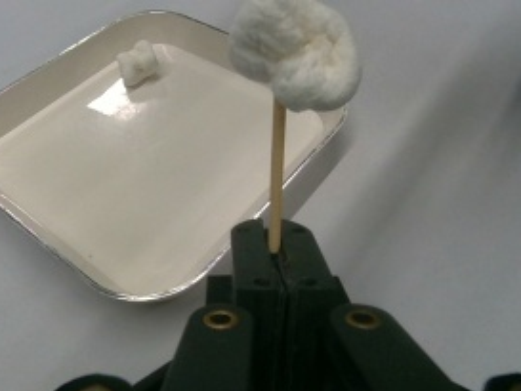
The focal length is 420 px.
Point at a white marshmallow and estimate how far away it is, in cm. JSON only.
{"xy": [136, 61], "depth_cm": 22.6}
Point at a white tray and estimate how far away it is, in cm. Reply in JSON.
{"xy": [123, 168], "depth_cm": 20.0}
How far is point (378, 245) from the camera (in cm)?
17.3
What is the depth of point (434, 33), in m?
0.26
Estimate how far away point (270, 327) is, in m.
0.08
